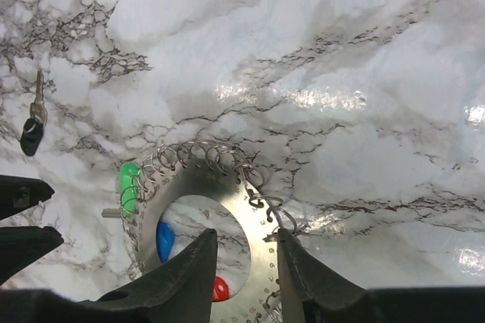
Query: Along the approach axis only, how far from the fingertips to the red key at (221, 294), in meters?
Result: 0.02 meters
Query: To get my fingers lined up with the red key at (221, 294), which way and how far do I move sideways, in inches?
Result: left 1 inch
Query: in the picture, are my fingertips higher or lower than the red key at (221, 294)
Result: higher
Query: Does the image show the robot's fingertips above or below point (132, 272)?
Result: above
